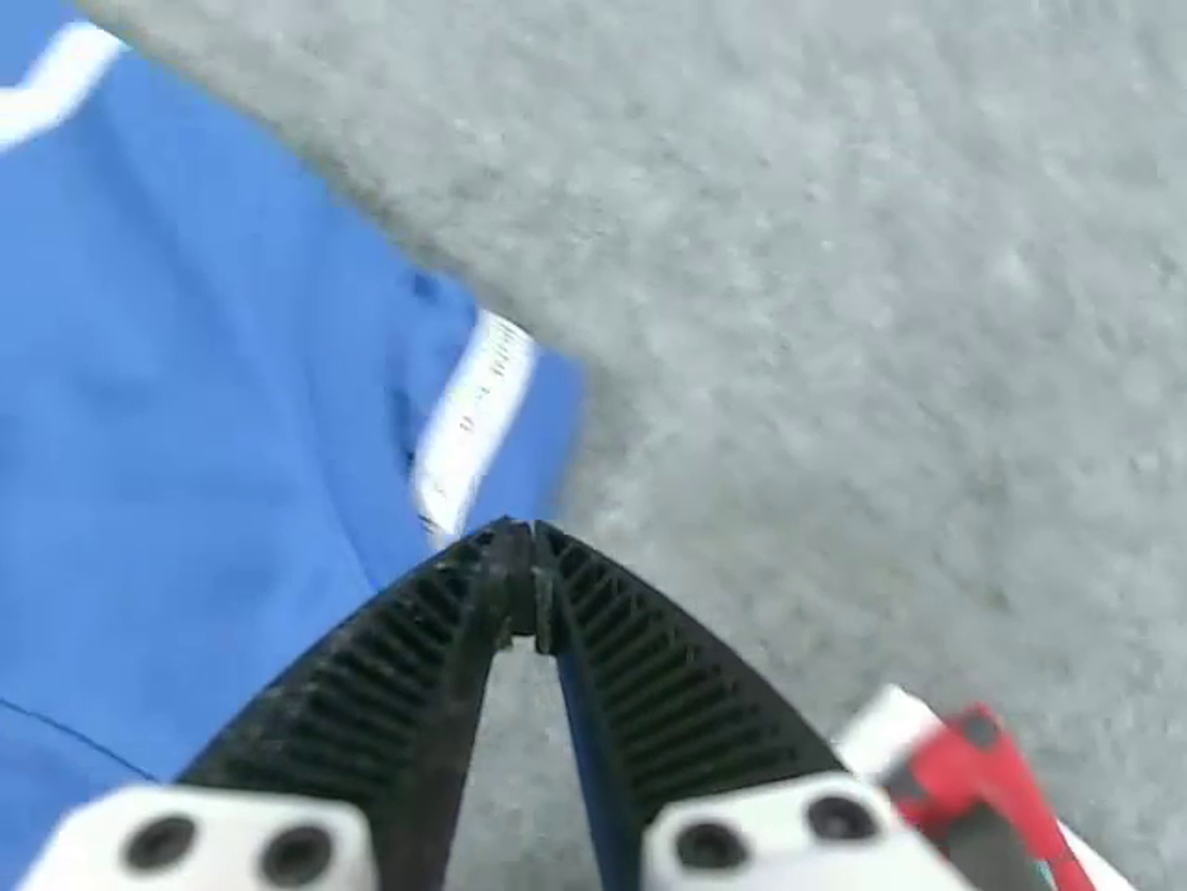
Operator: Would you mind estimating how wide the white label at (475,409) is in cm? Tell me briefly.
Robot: Looks like 1.7 cm.
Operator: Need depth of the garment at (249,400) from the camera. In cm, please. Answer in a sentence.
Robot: It's about 18.8 cm away.
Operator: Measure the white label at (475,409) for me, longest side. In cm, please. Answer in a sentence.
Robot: My estimate is 4.9 cm.
